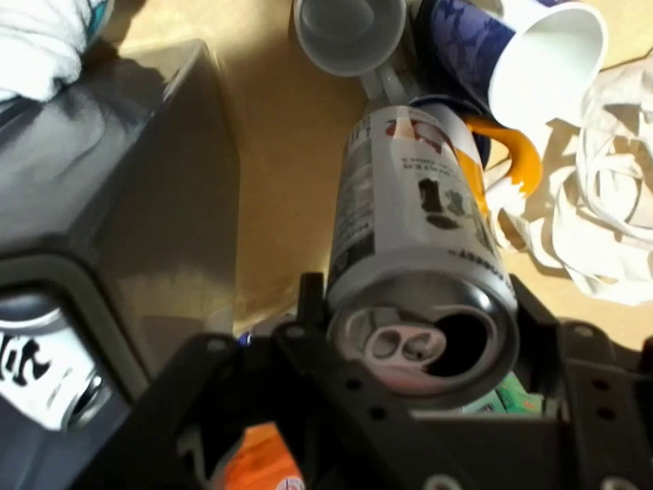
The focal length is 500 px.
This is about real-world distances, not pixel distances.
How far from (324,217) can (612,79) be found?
28.3 centimetres

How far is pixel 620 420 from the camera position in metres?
0.087

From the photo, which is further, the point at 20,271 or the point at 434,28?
the point at 434,28

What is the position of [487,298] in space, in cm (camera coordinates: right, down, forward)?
(4.2, 1.4, 13.2)

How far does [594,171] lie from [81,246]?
43.6 centimetres

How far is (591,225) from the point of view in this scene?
46.9 cm

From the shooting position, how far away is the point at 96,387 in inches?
9.21

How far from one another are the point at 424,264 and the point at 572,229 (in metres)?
0.400

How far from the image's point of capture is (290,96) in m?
0.451

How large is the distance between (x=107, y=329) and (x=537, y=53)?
0.294 meters

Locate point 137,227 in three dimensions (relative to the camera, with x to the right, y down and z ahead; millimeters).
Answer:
(-64, -6, 166)

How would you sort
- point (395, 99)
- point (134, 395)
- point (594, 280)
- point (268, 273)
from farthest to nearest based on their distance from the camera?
point (268, 273)
point (594, 280)
point (395, 99)
point (134, 395)

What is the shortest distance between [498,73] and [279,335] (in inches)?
9.45

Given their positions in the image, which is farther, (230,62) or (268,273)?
(268,273)

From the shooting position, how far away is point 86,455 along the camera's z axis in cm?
23.8

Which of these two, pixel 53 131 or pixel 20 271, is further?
pixel 53 131

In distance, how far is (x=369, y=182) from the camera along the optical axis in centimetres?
17.1

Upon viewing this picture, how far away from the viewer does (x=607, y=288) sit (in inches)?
18.80

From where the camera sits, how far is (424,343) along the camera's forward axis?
137 millimetres

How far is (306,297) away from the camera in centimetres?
14.4

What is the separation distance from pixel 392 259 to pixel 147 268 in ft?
0.283

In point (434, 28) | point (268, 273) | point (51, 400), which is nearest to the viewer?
point (51, 400)

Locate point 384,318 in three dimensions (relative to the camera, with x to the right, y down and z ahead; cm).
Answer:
(1.6, 2.0, 13.4)
